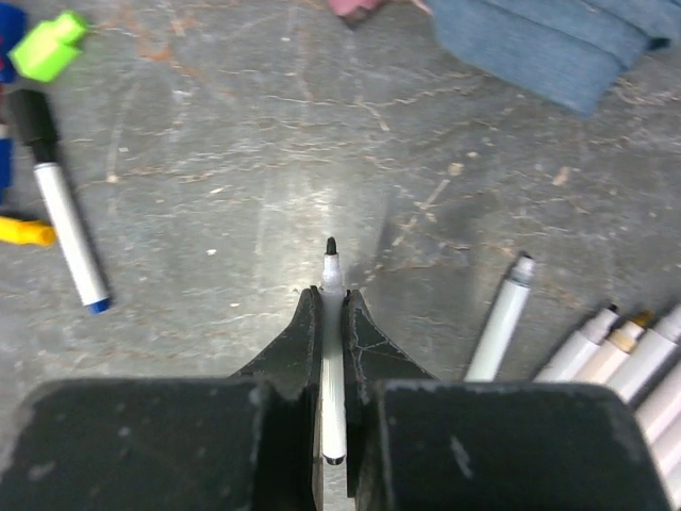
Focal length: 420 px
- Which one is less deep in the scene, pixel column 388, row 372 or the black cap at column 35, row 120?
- Pixel column 388, row 372.
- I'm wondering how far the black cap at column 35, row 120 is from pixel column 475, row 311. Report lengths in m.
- 0.209 m.
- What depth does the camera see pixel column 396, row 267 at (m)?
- 0.166 m.
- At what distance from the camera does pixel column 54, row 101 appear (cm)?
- 19.4 cm.
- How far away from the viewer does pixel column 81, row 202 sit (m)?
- 0.200 m.
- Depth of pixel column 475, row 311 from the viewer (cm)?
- 16.1 cm.
